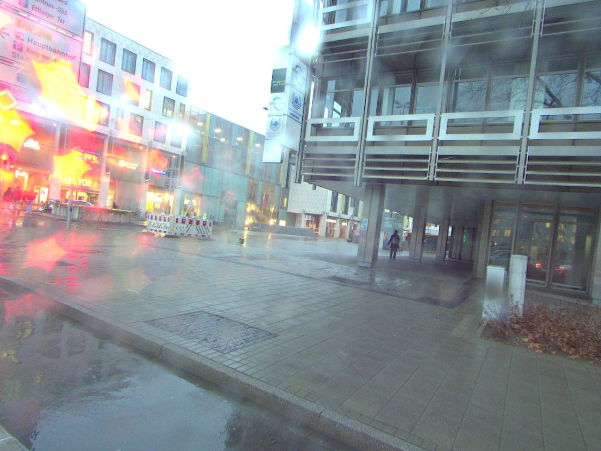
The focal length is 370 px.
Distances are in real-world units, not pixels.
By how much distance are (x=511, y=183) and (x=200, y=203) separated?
1531cm

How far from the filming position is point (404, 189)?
47.2 ft

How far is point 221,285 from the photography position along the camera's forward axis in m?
7.61

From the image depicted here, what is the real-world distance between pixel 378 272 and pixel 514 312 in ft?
22.8

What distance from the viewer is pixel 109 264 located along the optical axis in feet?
29.9

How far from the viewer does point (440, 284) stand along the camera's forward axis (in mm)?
11535

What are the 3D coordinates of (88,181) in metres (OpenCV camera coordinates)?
(-27.40, -5.40, 50.02)

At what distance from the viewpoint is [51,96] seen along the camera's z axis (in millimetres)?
10501

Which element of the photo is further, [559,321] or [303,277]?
[303,277]

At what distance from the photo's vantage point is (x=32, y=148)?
40458 millimetres

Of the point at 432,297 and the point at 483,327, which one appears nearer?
the point at 483,327

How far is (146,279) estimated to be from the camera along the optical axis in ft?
24.9

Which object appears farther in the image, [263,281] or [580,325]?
[263,281]

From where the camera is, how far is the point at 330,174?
44.1ft

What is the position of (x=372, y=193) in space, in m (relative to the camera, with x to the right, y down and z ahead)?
(2.78, -1.19, 14.09)

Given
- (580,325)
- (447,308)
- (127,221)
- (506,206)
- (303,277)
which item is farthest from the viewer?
(127,221)

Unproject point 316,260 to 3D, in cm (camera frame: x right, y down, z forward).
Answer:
(65, 136, 1475)

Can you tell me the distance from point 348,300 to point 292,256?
27.0 feet

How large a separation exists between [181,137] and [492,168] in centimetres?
4965

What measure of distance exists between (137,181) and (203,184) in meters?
37.2

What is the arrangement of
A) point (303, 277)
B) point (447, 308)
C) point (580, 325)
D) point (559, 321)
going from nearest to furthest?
point (580, 325)
point (559, 321)
point (447, 308)
point (303, 277)

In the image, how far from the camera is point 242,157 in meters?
68.8

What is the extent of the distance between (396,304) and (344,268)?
5.64 m
